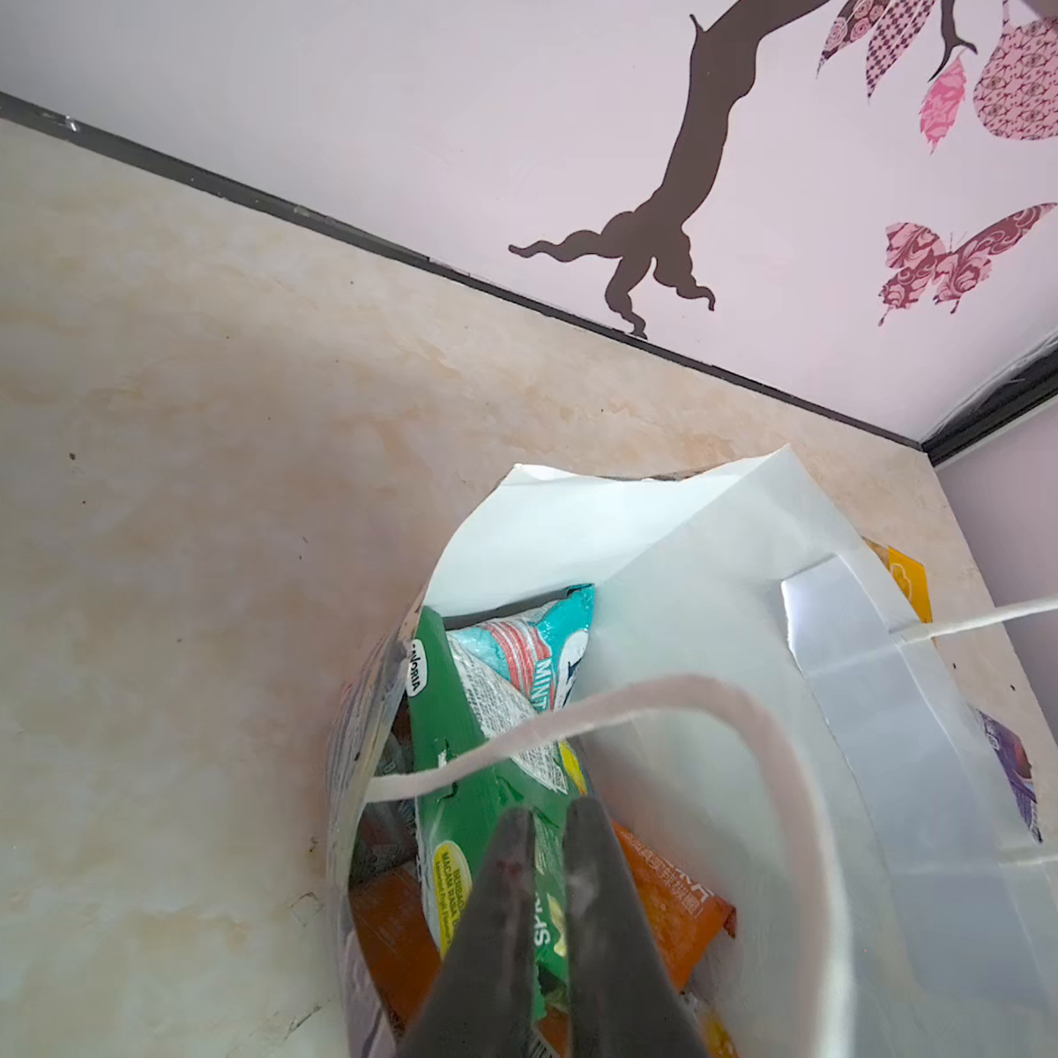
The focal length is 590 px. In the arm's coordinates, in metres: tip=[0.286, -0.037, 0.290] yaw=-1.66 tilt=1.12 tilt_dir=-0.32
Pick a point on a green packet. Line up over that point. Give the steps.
Green packet: at (464, 703)
Going straight down, the gripper lands at: (312, 913)
Offset right in the picture ≈ 0.021 m
Offset up in the picture ≈ 0.056 m
Picture right, in the arm's axes = (cos(yaw), sin(yaw)) = (cos(-1.66), sin(-1.66)) = (-0.089, -0.996)
Picture up, in the arm's axes = (-sin(yaw), cos(yaw)) = (0.996, -0.089)
Move = offset right × picture right + offset up × picture up = 0.021 × (-0.089, -0.996) + 0.056 × (0.996, -0.089) = (0.054, -0.026) m
Goal = tip + move = (0.286, -0.037) + (0.054, -0.026) = (0.340, -0.063) m
Distance to move = √(0.054² + (-0.026)²) = 0.060 m
Lined up already (within 0.02 m)? 0.060 ≥ 0.02, so no
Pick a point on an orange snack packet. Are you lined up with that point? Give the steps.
Orange snack packet: at (688, 916)
Going straight down, the gripper lands at: (312, 913)
Offset right in the picture ≈ 0.142 m
Offset up in the picture ≈ -0.004 m
Picture right, in the arm's axes = (cos(yaw), sin(yaw)) = (cos(-1.66), sin(-1.66)) = (-0.089, -0.996)
Picture up, in the arm's axes = (-sin(yaw), cos(yaw)) = (0.996, -0.089)
Move = offset right × picture right + offset up × picture up = 0.142 × (-0.089, -0.996) + (-0.004) × (0.996, -0.089) = (-0.017, -0.141) m
Goal = tip + move = (0.286, -0.037) + (-0.017, -0.141) = (0.269, -0.178) m
Distance to move = √((-0.017)² + (-0.141)²) = 0.142 m
Lined up (within 0.02 m)? 0.142 ≥ 0.02, so no
